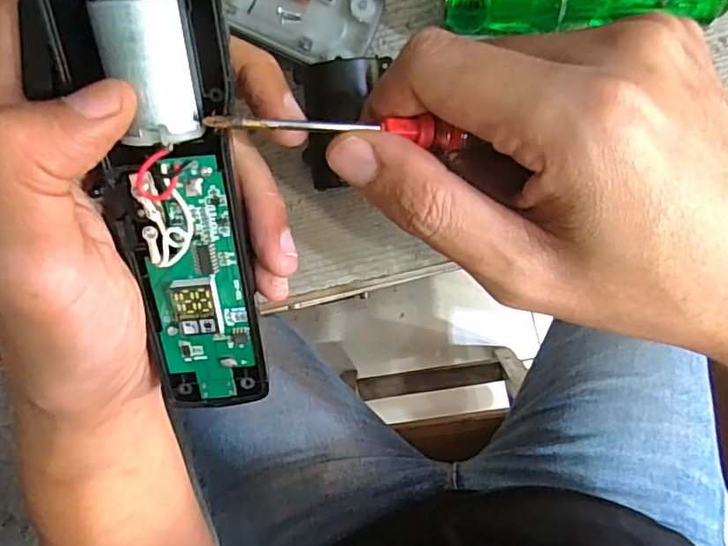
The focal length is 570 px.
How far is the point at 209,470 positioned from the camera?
0.552 metres

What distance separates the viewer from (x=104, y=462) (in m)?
0.206

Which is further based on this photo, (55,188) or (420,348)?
(420,348)

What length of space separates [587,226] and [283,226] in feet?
0.291

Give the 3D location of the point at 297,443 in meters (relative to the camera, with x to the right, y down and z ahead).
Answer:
(-0.064, 0.159, 0.537)

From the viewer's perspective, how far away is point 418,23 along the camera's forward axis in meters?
0.212

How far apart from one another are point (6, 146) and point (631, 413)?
0.519 m

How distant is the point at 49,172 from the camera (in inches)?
5.11

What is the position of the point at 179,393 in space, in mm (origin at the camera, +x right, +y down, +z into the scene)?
(-64, 41, 196)

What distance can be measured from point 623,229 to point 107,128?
5.15 inches

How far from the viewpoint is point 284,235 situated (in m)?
0.180

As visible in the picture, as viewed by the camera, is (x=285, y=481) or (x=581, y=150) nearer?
(x=581, y=150)

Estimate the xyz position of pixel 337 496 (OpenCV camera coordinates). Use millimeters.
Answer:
(-25, 197, 511)

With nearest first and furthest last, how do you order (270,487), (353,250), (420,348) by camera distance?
(353,250), (270,487), (420,348)

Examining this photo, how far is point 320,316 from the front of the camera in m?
1.101

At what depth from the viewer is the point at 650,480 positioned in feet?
1.618

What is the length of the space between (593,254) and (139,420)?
0.554 ft

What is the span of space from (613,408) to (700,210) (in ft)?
1.369

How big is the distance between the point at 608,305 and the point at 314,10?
5.82 inches

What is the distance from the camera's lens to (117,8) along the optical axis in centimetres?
13.8

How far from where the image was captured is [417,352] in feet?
3.572

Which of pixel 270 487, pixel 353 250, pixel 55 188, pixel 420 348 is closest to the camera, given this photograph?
pixel 55 188
